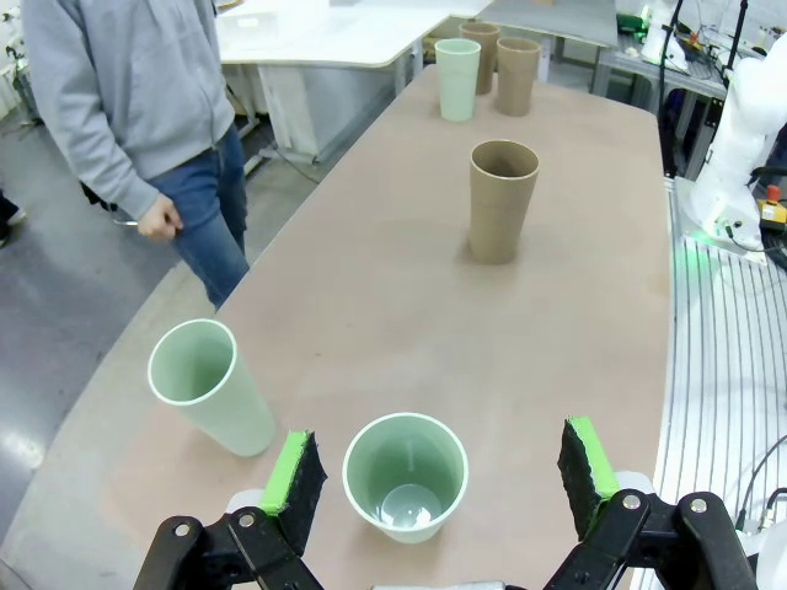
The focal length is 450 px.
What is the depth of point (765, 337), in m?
0.660
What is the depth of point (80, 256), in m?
2.078
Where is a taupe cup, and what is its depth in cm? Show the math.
Position in the image: (498, 209)
Edges: (471, 201), (529, 202)
Apparent span = sqrt((529 - 471)^2 + (202 - 201)^2) = 58 px
True span: about 7.2 cm
Distance from the camera = focal length * true span / apparent span = 450 * 7.2 / 58 = 55.9 cm
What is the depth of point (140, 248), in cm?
206.4
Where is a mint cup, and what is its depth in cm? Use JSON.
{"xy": [198, 374], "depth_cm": 41.7}
